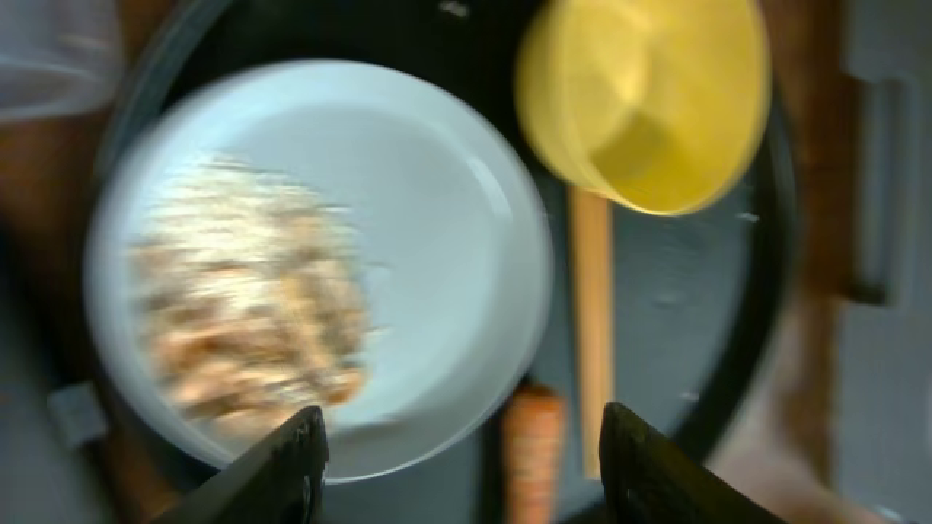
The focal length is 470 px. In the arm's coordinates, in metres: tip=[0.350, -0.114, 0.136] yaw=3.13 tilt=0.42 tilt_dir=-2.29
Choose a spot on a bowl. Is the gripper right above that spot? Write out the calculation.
Bowl: at (344, 124)
Going straight down, the gripper lands at: (384, 293)
Offset right in the image: about -0.017 m
Offset up in the image: about 0.078 m
Image right, in the arm's axes = (cos(yaw), sin(yaw)) = (cos(3.13), sin(3.13)) = (-1.000, 0.012)
Image up, in the arm's axes = (-sin(yaw), cos(yaw)) = (-0.012, -1.000)
Move = offset right * image right + offset up * image up = -0.017 * (-1.000, 0.012) + 0.078 * (-0.012, -1.000) = (0.016, -0.078) m
Target = tip + move = (0.350, -0.114) + (0.016, -0.078) = (0.366, -0.192) m
Distance to move = sqrt(0.016^2 + (-0.078)^2) = 0.080 m
Lined up (within 0.02 m)? 0.080 >= 0.02, so no
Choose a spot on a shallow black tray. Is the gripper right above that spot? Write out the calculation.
Shallow black tray: at (704, 262)
Going straight down, the gripper lands at: (384, 293)
Offset right in the image: about 0.194 m
Offset up in the image: about 0.008 m
Image right, in the arm's axes = (cos(yaw), sin(yaw)) = (cos(3.13), sin(3.13)) = (-1.000, 0.012)
Image up, in the arm's axes = (-sin(yaw), cos(yaw)) = (-0.012, -1.000)
Move = offset right * image right + offset up * image up = 0.194 * (-1.000, 0.012) + 0.008 * (-0.012, -1.000) = (-0.194, -0.006) m
Target = tip + move = (0.350, -0.114) + (-0.194, -0.006) = (0.156, -0.120) m
Distance to move = sqrt((-0.194)^2 + (-0.006)^2) = 0.194 m
Lined up (within 0.02 m)? 0.194 >= 0.02, so no
